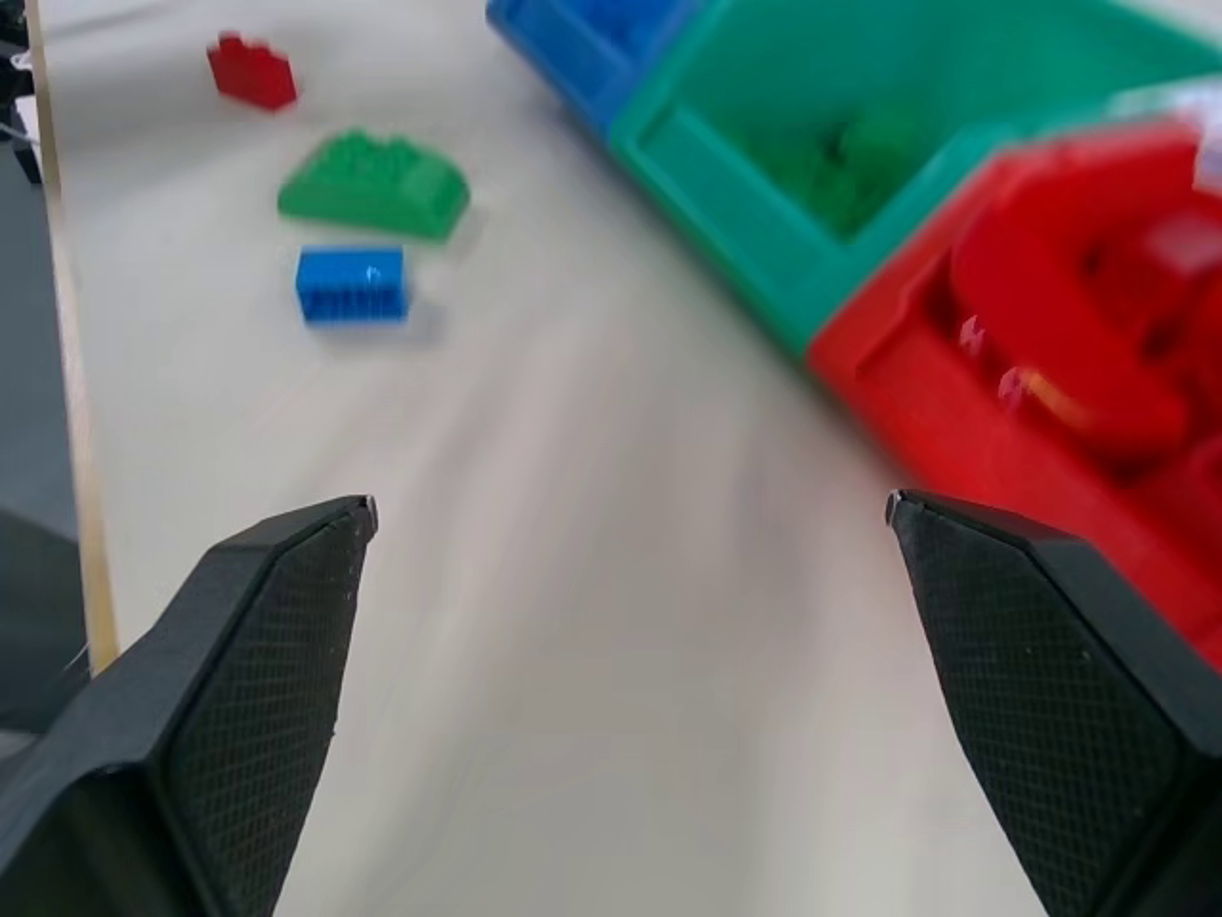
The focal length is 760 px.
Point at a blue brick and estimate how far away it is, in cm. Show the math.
Position in the image: (346, 285)
Endpoints: (296, 285), (407, 285)
Span in pixels = 407 - 296 = 111 px
Actual span ≈ 3.3 cm
Distance from the camera = focal length · actual span / span in pixels = 760 · 3.3 / 111 = 22.6 cm
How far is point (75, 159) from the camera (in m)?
0.285
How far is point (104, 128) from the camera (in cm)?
30.3
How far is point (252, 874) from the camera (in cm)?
6.6
